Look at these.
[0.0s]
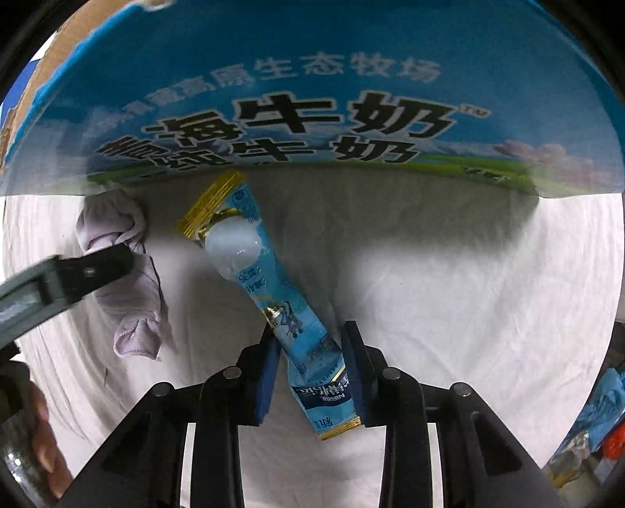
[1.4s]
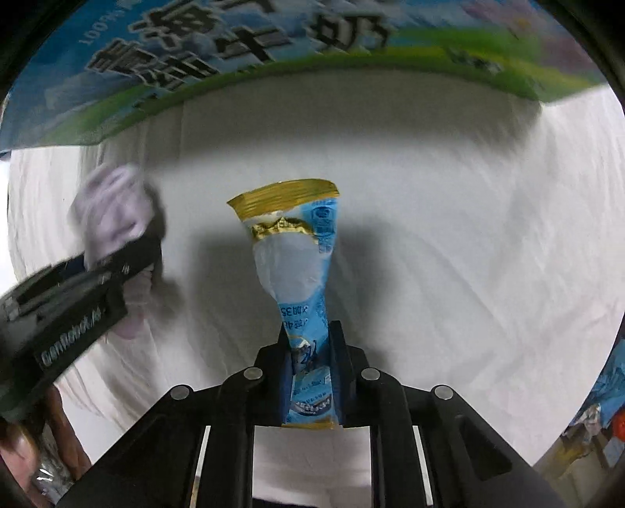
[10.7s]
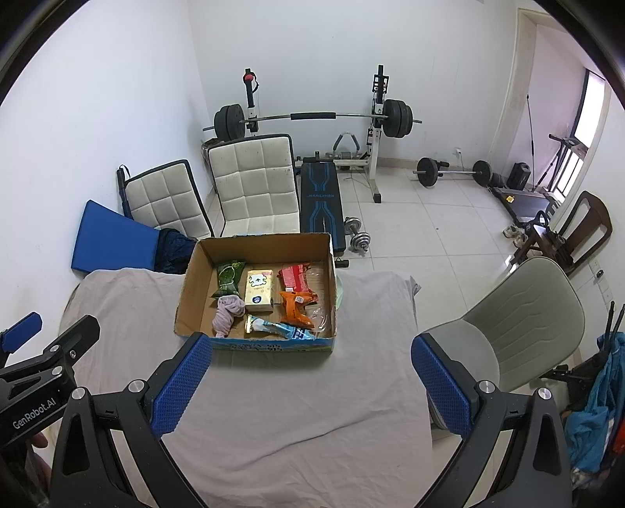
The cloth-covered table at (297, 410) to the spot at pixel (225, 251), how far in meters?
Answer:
about 0.414 m
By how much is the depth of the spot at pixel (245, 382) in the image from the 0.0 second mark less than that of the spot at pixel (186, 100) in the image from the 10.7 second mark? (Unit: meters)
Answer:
1.265 m
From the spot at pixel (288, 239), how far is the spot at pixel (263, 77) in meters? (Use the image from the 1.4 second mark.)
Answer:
about 0.107 m
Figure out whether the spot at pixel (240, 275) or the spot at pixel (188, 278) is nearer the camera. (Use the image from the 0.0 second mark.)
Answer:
the spot at pixel (240, 275)
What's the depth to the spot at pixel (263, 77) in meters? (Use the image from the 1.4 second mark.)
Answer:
about 0.109 m
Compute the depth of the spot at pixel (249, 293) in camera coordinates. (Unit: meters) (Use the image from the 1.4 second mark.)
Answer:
about 0.135 m
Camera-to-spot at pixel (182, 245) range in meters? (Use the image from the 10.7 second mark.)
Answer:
about 1.024 m
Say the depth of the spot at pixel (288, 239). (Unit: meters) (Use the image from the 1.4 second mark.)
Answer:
about 0.077 m
